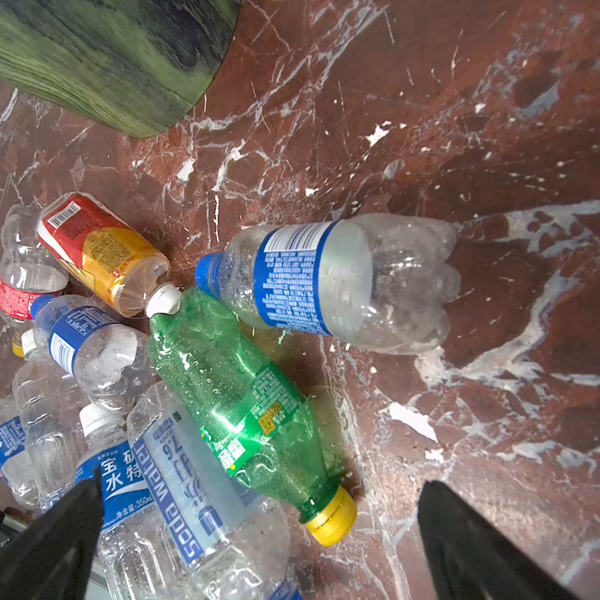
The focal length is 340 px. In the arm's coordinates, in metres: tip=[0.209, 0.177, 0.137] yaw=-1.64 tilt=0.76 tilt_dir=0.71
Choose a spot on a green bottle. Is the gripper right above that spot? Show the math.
Green bottle: pixel (243, 401)
Going straight down, the gripper lands at: (373, 401)
Gap right in the picture ≈ -0.056 m
Gap up in the picture ≈ 0.003 m
Picture right, in the arm's axes = (cos(yaw), sin(yaw)) = (cos(-1.64), sin(-1.64)) = (-0.069, -0.998)
Picture up, in the arm's axes = (-sin(yaw), cos(yaw)) = (0.998, -0.069)
Move = gap right × picture right + gap up × picture up = -0.056 × (-0.069, -0.998) + 0.003 × (0.998, -0.069) = (0.007, 0.056) m
New position = tip + move = (0.209, 0.177) + (0.007, 0.056) = (0.216, 0.233) m
Length of the move = √(0.007² + 0.056²) = 0.056 m
Lined up (within 0.02 m)? 0.056 ≥ 0.02, so no
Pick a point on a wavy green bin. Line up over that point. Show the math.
Wavy green bin: pixel (123, 61)
Going straight down, the gripper lands at: (373, 401)
Gap right in the picture ≈ -0.143 m
Gap up in the picture ≈ 0.211 m
Picture right, in the arm's axes = (cos(yaw), sin(yaw)) = (cos(-1.64), sin(-1.64)) = (-0.069, -0.998)
Picture up, in the arm's axes = (-sin(yaw), cos(yaw)) = (0.998, -0.069)
Move = gap right × picture right + gap up × picture up = -0.143 × (-0.069, -0.998) + 0.211 × (0.998, -0.069) = (0.220, 0.128) m
New position = tip + move = (0.209, 0.177) + (0.220, 0.128) = (0.429, 0.305) m
Length of the move = √(0.220² + 0.128²) = 0.255 m
Lined up before moving (within 0.02 m)? 0.255 ≥ 0.02, so no
